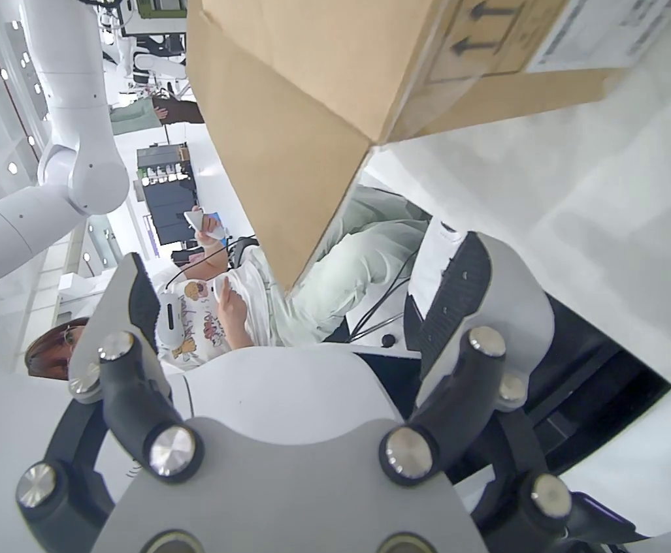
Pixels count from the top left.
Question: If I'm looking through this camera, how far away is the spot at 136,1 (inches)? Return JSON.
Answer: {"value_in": 46.3}

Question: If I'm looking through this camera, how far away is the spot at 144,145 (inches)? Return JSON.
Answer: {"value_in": 209.8}

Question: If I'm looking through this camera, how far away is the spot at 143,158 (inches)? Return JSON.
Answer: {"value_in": 205.1}

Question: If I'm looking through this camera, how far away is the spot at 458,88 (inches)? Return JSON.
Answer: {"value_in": 4.0}

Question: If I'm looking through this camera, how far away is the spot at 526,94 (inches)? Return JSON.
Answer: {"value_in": 4.9}

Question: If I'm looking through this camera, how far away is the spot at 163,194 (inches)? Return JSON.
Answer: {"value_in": 208.1}

